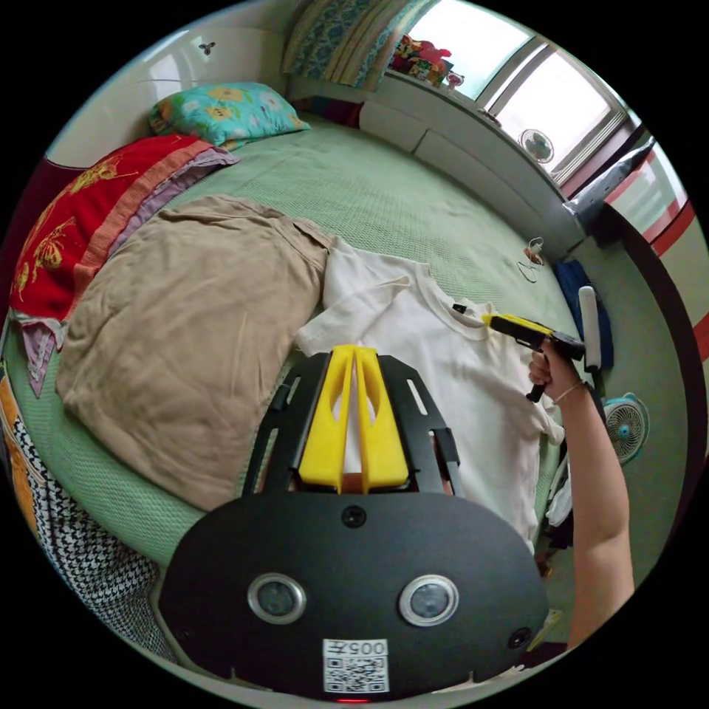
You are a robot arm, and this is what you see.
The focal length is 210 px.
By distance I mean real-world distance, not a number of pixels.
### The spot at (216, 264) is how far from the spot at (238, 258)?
0.028m

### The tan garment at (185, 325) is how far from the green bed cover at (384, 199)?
0.539m

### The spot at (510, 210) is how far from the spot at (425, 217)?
1.208m

